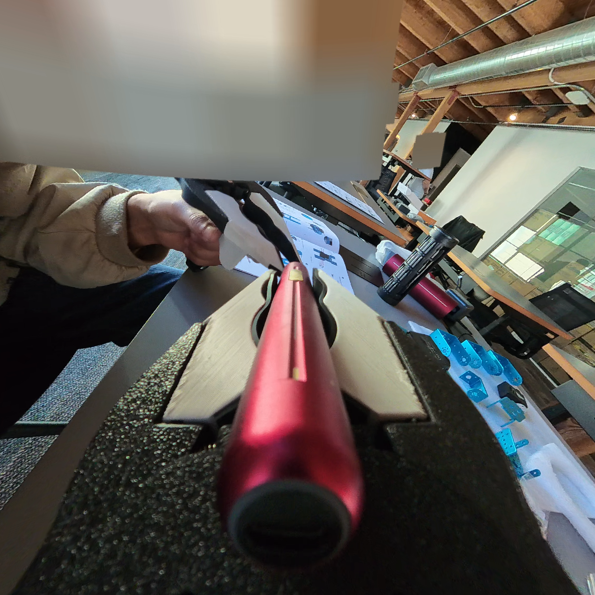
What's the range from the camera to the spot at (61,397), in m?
Its depth is about 0.773 metres.
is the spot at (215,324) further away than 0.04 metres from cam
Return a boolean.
true
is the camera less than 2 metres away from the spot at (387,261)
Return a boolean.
true
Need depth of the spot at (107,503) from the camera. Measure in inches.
Depth: 1.9 inches.
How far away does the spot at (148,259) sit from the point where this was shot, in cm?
It's roughly 29.8 centimetres from the lens.
